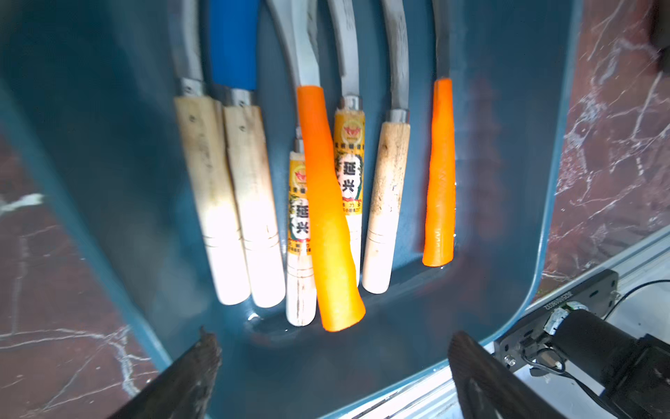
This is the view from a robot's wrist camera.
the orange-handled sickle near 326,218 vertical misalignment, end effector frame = 1.7 centimetres up
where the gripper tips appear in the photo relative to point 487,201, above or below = below
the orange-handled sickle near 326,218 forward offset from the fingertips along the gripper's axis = 6.7 centimetres
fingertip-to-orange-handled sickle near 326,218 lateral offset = 0.5 centimetres left
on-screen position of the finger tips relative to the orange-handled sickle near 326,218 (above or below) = below
